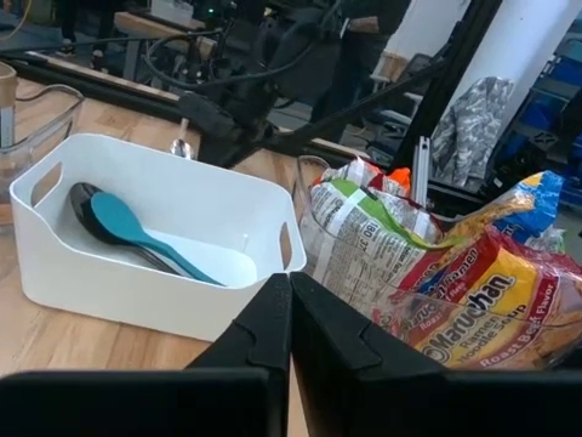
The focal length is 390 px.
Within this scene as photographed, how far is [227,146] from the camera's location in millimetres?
425

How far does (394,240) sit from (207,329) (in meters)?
0.148

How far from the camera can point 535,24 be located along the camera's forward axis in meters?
2.392

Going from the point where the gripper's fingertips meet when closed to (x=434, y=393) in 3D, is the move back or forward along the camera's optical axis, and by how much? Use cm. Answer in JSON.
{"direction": "back", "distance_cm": 7.2}

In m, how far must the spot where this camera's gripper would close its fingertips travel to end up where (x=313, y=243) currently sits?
0.182

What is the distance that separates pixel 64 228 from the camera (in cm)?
32.5

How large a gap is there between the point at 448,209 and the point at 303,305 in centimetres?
80.6

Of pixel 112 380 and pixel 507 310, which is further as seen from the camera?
pixel 507 310

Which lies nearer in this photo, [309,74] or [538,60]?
[309,74]

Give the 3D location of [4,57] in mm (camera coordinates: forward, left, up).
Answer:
(641, 501, 282)

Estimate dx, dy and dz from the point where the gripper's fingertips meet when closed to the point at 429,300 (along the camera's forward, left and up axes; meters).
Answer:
(0.182, -0.099, -0.039)

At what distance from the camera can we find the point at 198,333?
28.9 centimetres

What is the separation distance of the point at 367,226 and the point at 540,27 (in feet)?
9.156

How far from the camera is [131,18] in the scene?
6.024 ft

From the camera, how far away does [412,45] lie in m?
4.365

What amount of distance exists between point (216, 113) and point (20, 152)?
19.5 cm

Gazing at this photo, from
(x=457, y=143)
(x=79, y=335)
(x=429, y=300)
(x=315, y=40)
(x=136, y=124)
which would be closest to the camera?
(x=79, y=335)

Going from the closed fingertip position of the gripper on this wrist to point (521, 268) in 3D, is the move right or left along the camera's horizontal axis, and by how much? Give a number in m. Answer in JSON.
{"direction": "right", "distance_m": 0.160}

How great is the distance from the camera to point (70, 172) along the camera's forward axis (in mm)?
325

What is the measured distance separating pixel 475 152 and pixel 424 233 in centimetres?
235.3

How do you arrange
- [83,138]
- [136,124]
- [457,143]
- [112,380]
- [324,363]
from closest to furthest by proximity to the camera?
[112,380]
[324,363]
[83,138]
[136,124]
[457,143]

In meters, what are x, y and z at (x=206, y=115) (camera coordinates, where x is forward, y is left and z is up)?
(0.392, 0.086, 0.104)

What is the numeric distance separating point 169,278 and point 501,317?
0.791ft

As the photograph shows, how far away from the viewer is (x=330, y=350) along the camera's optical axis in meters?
0.068

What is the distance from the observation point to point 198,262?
1.215ft

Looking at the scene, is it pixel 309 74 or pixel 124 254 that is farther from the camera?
pixel 309 74

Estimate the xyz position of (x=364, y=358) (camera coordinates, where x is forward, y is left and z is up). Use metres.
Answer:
(0.062, -0.011, -0.022)
